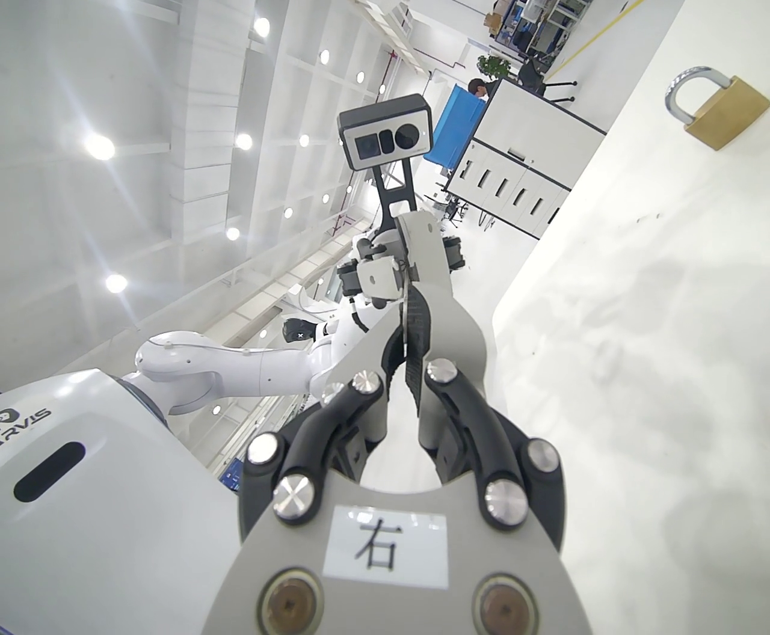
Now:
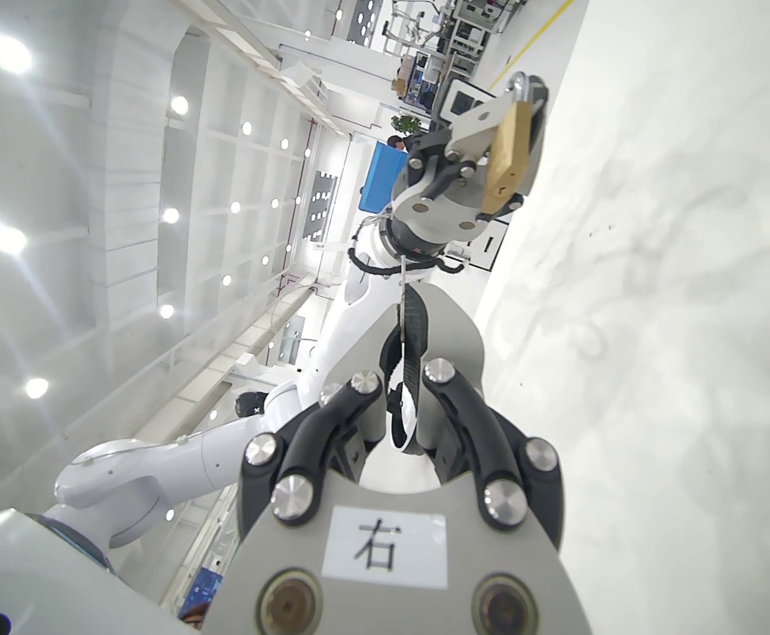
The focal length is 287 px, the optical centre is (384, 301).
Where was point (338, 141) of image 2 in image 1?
[416, 79]
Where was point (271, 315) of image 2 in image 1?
[324, 253]
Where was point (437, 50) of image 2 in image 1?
out of view
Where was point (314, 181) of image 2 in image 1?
hidden
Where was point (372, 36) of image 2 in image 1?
out of view
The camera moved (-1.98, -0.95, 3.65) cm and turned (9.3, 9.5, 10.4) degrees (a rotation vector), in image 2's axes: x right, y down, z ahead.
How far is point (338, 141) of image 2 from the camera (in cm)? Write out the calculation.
Same point in image 1: (416, 79)
Lens distortion: too large to triangulate
Depth ≈ 593.2 cm
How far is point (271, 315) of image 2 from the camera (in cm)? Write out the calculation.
Same point in image 1: (324, 253)
Lens distortion: small
With the camera's turn undone = (324, 253) rotated by (-9.3, -9.5, -10.4) degrees = (269, 315)
Disparity in x = 269 − 271 = -2 px, too small to triangulate
Depth ≈ 607.5 cm
